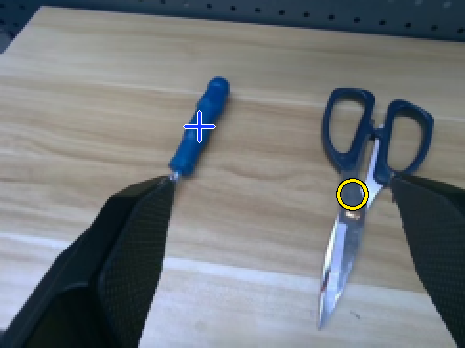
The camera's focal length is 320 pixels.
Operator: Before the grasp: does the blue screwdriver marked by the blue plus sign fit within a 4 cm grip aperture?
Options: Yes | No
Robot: Yes
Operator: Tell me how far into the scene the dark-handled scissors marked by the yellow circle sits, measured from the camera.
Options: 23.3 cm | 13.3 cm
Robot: 23.3 cm
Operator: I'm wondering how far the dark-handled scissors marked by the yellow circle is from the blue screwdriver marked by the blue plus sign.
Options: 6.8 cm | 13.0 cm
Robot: 13.0 cm
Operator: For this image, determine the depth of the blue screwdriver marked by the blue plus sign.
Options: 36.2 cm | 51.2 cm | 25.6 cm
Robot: 25.6 cm
